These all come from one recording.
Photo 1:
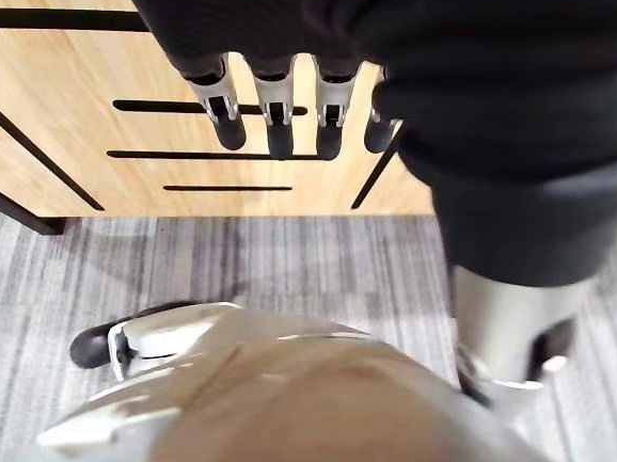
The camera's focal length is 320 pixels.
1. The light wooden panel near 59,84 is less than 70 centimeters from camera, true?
Yes
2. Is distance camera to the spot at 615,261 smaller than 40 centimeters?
No
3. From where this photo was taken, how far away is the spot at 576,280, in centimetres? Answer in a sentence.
That's 7.2 centimeters.
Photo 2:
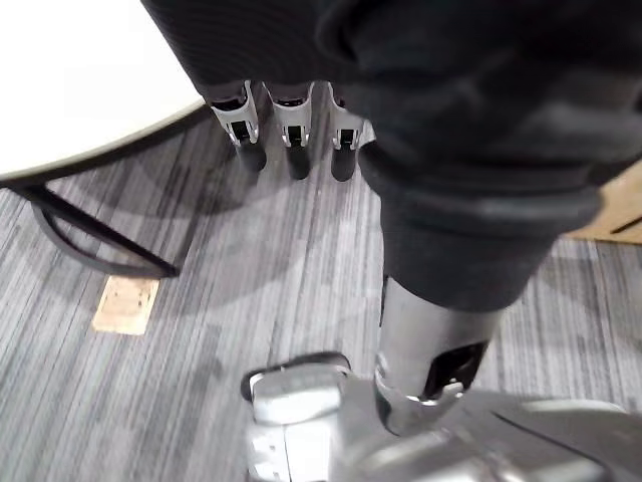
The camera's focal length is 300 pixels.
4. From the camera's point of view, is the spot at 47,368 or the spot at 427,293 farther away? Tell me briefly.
The spot at 47,368, by depth.
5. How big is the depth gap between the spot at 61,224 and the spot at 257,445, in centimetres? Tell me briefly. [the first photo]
53.8 centimeters, approximately.
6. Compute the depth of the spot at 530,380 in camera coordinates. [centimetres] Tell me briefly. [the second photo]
Roughly 51.9 centimeters from the viewpoint.
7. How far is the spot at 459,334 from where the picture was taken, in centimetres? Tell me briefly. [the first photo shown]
Depth: 9.9 centimeters.
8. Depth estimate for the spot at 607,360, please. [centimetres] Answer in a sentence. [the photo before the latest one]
It's roughly 69.9 centimeters from the lens.
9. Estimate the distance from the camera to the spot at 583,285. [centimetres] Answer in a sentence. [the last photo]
I'd say 57.1 centimeters.
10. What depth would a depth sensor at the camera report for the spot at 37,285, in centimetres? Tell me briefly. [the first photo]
62.1 centimeters.
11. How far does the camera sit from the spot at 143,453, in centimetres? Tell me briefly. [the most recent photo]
Maybe 52.0 centimeters.
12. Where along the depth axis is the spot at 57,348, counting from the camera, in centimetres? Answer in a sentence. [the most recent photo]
I'd estimate 59.5 centimeters.
